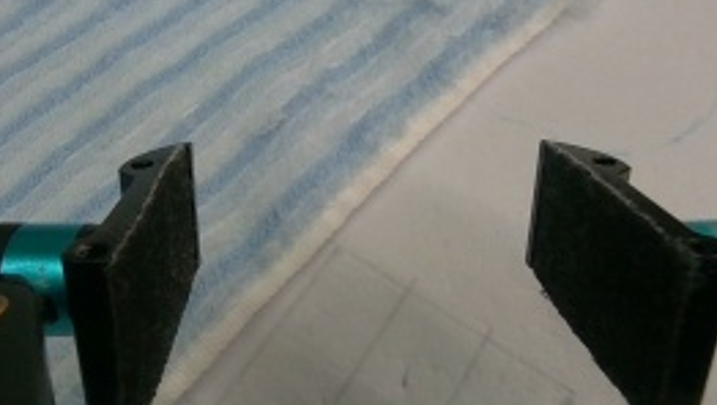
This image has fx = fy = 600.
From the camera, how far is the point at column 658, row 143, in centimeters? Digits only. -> 16.6
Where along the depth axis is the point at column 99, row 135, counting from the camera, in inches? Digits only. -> 6.1
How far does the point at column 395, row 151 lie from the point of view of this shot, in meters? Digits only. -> 0.159
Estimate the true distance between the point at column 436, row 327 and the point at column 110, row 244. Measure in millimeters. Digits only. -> 84
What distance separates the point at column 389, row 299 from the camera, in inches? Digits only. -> 5.5
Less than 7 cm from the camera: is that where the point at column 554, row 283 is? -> nope
